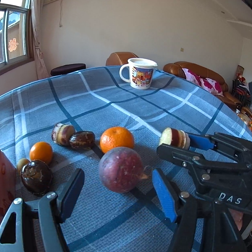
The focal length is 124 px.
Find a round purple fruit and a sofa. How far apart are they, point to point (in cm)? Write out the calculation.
Round purple fruit: at (121, 170), depth ≈ 11.5 cm
Sofa: at (200, 73), depth ≈ 204.2 cm
Gap in the image plane ≈ 235.9 cm
Depth gap = 204.2 - 11.5 = 192.7 cm
Total distance = √(gap in the image plane² + depth gap²) = √(235.9² + 192.7²) = 304.6 cm
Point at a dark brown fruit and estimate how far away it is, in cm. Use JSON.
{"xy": [37, 178], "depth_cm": 11.7}
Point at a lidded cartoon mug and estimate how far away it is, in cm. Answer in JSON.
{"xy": [141, 73], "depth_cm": 35.3}
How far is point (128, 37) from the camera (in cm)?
175.7
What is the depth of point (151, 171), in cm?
16.3
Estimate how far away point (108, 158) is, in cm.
12.2
